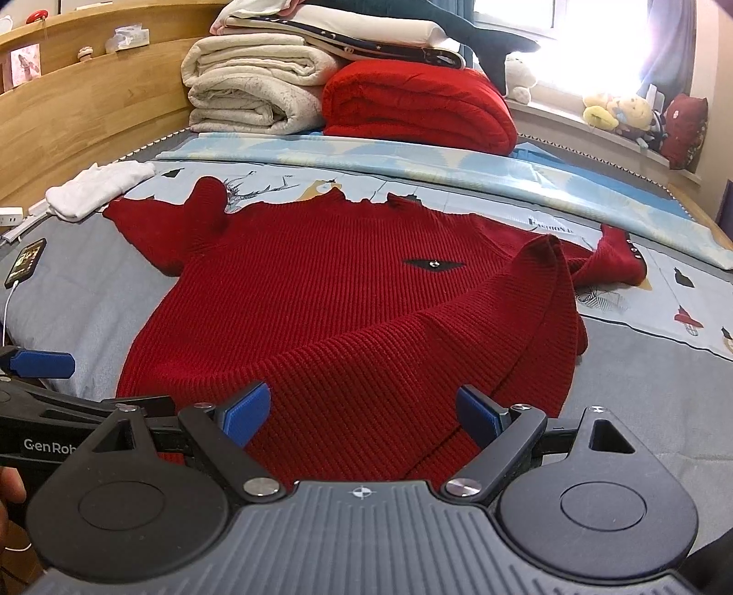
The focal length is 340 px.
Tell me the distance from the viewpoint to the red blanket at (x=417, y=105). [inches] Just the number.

32

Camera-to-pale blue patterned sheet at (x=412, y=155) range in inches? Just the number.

32

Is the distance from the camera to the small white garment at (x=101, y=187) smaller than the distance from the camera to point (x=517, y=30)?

Yes

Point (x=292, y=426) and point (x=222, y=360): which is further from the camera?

point (x=222, y=360)

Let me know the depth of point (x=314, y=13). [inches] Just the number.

32

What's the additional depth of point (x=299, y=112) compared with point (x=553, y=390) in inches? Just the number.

25

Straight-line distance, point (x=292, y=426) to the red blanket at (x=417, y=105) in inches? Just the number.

34

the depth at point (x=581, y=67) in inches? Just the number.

55

